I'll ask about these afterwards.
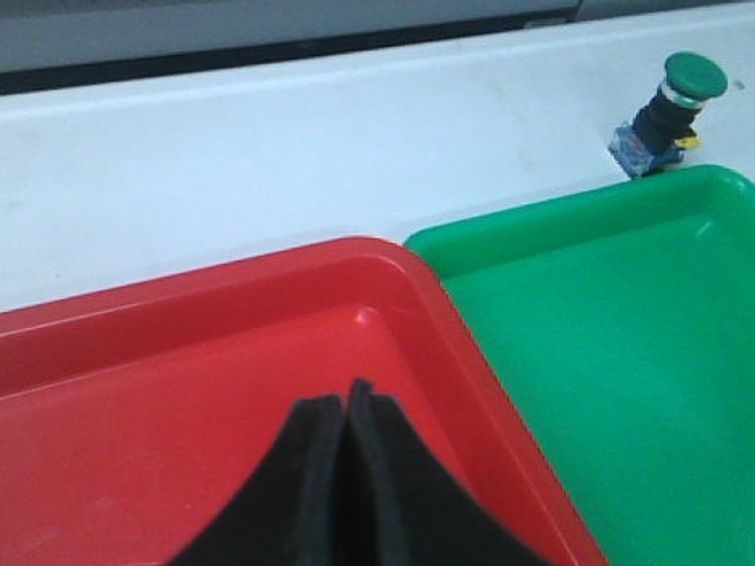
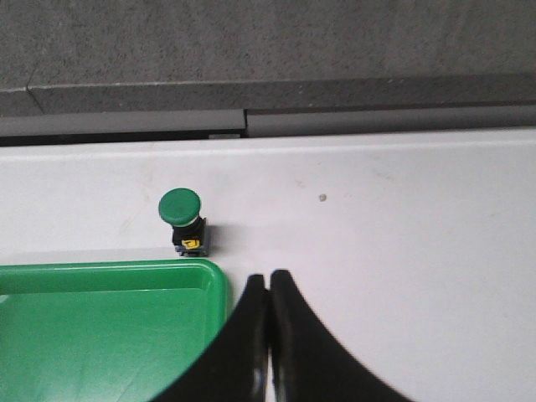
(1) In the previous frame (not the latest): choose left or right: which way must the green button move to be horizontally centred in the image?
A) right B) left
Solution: B)
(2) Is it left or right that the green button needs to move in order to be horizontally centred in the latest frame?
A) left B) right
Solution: B)
